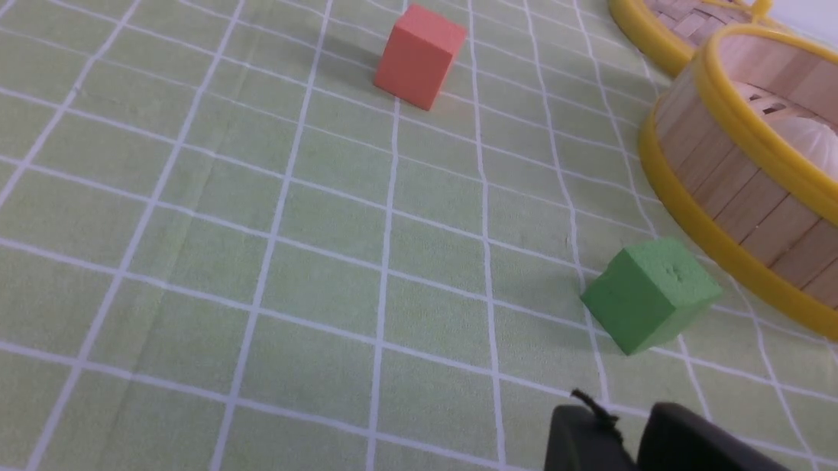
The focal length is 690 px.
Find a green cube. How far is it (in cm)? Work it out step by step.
Position in the image: (652, 291)
Edges: (606, 331), (691, 255)
Apparent size = sqrt((691 - 606)^2 + (331 - 255)^2) = 114 px
Physical size ≈ 4.9 cm
Depth = focal length * physical size / apparent size = 690 * 4.9 / 114 = 29.7 cm
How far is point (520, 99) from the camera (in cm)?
42.5
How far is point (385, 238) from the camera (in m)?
0.301
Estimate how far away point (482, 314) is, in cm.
28.8
